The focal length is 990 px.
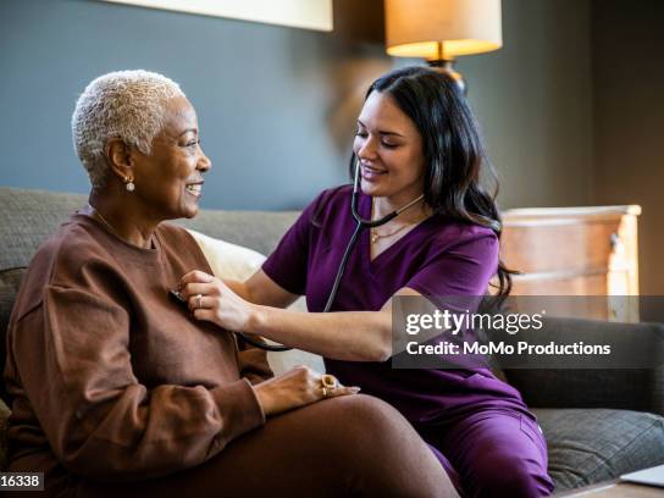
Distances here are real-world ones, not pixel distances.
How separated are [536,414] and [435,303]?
63 cm

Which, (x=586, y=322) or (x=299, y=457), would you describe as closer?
(x=299, y=457)

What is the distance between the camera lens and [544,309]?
3.33 m

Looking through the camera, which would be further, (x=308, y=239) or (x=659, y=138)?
(x=659, y=138)

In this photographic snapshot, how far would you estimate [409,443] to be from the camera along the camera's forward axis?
1.38 m

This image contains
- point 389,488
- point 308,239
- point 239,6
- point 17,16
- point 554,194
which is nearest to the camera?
point 389,488

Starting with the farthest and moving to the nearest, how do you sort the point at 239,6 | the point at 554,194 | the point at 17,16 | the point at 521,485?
the point at 554,194 → the point at 239,6 → the point at 17,16 → the point at 521,485

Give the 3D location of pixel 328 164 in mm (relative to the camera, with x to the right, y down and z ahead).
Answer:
(-10, -280, 3258)

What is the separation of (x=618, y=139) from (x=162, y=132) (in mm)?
3234

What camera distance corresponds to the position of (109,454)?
1.30 metres

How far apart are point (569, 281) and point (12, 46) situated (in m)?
2.01

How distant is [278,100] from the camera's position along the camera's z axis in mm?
3063

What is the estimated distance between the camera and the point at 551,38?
4.21 metres

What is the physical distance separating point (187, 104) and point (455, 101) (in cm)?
59

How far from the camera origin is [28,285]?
1438 mm

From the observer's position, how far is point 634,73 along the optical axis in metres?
4.30

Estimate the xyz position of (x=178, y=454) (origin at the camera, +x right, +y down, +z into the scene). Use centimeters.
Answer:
(-21, 28, 132)

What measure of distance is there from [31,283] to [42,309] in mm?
73

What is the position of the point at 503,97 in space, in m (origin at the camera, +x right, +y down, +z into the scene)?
(0.69, -0.61, 3.96)

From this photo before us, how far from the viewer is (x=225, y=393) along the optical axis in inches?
55.0

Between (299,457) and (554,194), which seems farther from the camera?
(554,194)

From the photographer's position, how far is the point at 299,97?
314cm

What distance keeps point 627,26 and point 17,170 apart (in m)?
2.90
